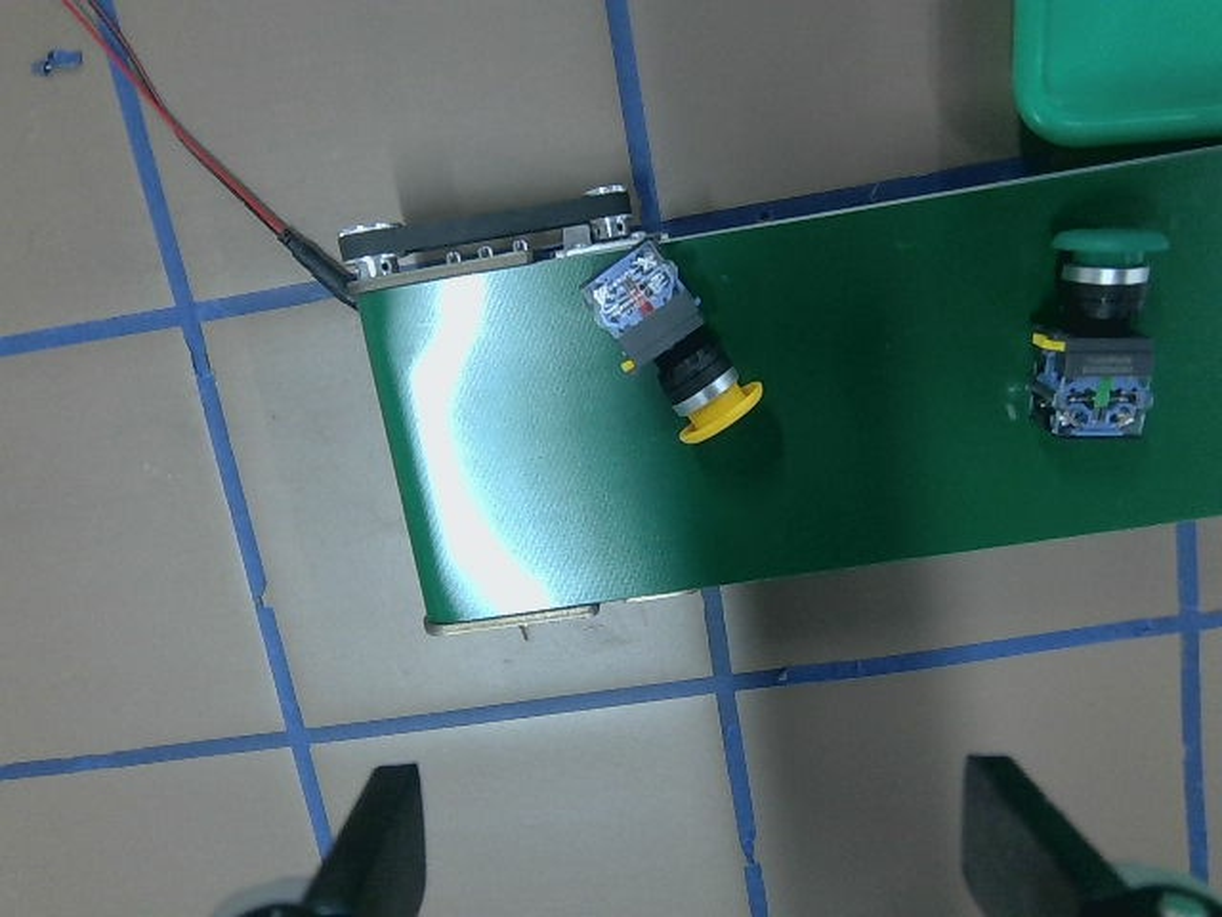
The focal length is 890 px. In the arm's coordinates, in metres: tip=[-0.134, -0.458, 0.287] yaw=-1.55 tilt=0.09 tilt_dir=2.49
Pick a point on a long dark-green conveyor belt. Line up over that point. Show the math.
Long dark-green conveyor belt: pixel (554, 488)
Going straight down, the gripper lands at: (676, 502)
Gap right in the picture ≈ -0.053 m
Gap up in the picture ≈ 0.007 m
Picture right, in the arm's axes = (cos(yaw), sin(yaw)) = (cos(-1.55), sin(-1.55)) = (0.021, -1.000)
Picture up, in the arm's axes = (-sin(yaw), cos(yaw)) = (1.000, 0.021)
Move = gap right × picture right + gap up × picture up = -0.053 × (0.021, -1.000) + 0.007 × (1.000, 0.021) = (0.006, 0.053) m
Target = tip + move = (-0.134, -0.458) + (0.006, 0.053) = (-0.128, -0.405) m
Distance to move = √(0.006² + 0.053²) = 0.053 m
Lined up already (within 0.02 m)? 0.053 ≥ 0.02, so no
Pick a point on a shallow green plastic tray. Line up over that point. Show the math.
Shallow green plastic tray: pixel (1110, 71)
Going straight down, the gripper lands at: (676, 502)
Gap right in the picture ≈ 0.196 m
Gap up in the picture ≈ 0.183 m
Picture right, in the arm's axes = (cos(yaw), sin(yaw)) = (cos(-1.55), sin(-1.55)) = (0.021, -1.000)
Picture up, in the arm's axes = (-sin(yaw), cos(yaw)) = (1.000, 0.021)
Move = gap right × picture right + gap up × picture up = 0.196 × (0.021, -1.000) + 0.183 × (1.000, 0.021) = (0.187, -0.192) m
Target = tip + move = (-0.134, -0.458) + (0.187, -0.192) = (0.053, -0.650) m
Distance to move = √(0.187² + (-0.192)²) = 0.268 m
Lined up already (within 0.02 m)? 0.268 ≥ 0.02, so no
